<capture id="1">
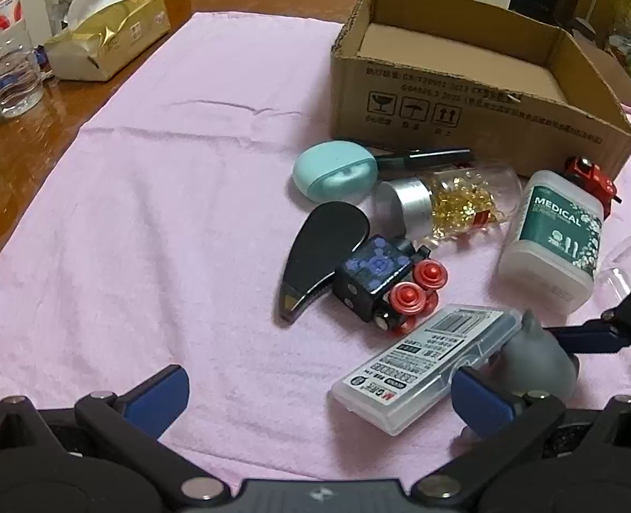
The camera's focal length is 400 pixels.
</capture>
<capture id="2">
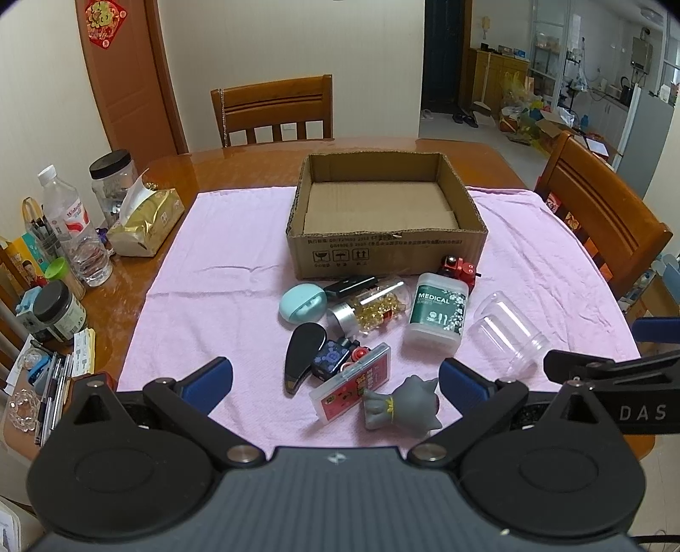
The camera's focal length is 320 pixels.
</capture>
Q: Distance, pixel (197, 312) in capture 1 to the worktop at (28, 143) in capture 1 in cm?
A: 27.9
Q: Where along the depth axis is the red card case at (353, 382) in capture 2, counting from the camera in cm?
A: 28.1
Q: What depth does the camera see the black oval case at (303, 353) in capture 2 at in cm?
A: 33.6
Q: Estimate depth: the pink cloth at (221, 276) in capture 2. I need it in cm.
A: 43.6
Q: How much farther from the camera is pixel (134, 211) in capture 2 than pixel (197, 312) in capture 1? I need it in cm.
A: 23.7
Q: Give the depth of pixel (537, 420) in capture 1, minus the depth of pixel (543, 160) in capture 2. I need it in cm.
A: -236.3
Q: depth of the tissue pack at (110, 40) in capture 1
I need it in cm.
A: 34.8
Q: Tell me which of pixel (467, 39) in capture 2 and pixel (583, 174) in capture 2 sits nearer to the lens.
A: pixel (583, 174) in capture 2
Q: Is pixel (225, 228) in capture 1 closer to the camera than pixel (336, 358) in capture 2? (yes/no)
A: yes
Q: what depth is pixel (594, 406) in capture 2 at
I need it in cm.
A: 6.5
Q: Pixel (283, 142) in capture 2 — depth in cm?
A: 75.8
